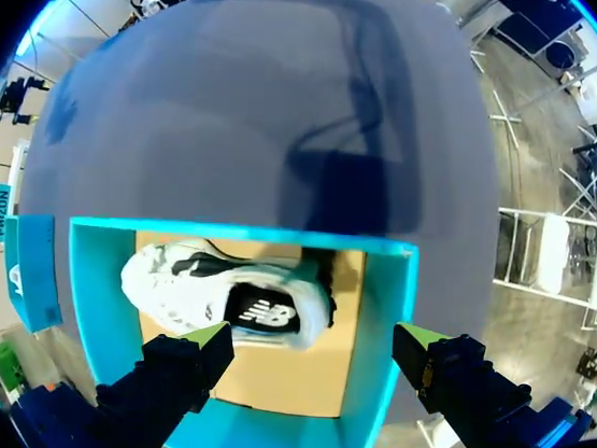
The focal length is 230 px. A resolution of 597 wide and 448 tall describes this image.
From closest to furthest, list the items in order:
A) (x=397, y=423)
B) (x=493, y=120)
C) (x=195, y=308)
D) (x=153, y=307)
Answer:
(x=195, y=308) < (x=153, y=307) < (x=397, y=423) < (x=493, y=120)

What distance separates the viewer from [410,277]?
5.66 inches

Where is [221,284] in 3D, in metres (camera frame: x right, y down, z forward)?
(-0.071, 0.054, 0.194)

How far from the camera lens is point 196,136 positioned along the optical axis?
1.016 ft

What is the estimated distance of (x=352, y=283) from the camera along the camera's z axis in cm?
28.0

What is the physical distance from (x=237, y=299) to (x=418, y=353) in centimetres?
20.7

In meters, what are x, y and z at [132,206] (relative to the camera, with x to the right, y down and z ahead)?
(-0.284, -0.036, 0.314)

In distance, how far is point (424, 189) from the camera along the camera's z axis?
0.283 meters

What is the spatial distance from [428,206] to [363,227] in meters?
0.103

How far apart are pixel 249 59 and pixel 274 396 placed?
552mm

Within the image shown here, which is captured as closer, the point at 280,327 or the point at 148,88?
the point at 280,327

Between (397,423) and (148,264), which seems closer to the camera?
(148,264)

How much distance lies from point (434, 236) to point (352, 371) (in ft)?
0.724

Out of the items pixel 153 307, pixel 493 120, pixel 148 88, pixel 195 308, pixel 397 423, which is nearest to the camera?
pixel 195 308

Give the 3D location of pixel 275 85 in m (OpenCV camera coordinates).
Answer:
(-0.038, -0.214, 0.305)

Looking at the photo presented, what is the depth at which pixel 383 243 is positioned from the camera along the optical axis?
0.490 ft

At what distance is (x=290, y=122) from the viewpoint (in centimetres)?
30.0

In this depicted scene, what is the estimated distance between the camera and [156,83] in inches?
12.82

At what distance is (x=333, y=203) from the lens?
0.953 ft

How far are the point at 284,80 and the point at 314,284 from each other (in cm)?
30.0

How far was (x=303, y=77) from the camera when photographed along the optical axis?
0.992 ft

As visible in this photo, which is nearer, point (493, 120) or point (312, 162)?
point (312, 162)

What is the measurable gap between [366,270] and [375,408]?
16.9 centimetres
